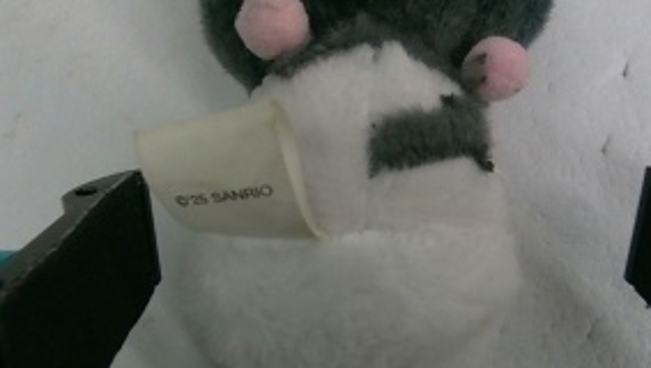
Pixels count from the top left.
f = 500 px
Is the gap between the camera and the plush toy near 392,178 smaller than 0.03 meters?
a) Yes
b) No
b

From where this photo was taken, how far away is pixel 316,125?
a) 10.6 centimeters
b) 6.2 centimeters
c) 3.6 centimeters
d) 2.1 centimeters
b

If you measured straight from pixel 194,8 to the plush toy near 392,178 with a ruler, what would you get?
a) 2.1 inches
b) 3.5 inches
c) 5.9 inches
b

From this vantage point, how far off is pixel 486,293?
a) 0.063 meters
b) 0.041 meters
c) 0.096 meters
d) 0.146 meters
a

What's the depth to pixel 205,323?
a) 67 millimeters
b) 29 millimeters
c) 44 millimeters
a

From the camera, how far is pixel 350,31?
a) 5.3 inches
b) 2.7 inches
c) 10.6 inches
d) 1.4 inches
b

